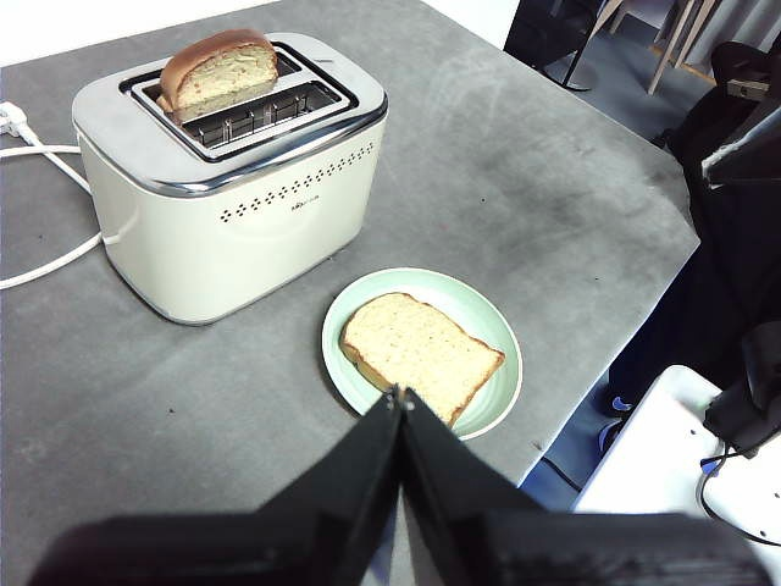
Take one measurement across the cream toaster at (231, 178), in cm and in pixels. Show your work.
Real span ≈ 25.7 cm
Opposite edges: (97, 214), (381, 139)
Span in the image = √((381 - 97)² + (214 - 139)²) = 294 px
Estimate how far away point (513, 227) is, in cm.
71.6
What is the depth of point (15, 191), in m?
0.583
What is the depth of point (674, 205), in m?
0.824
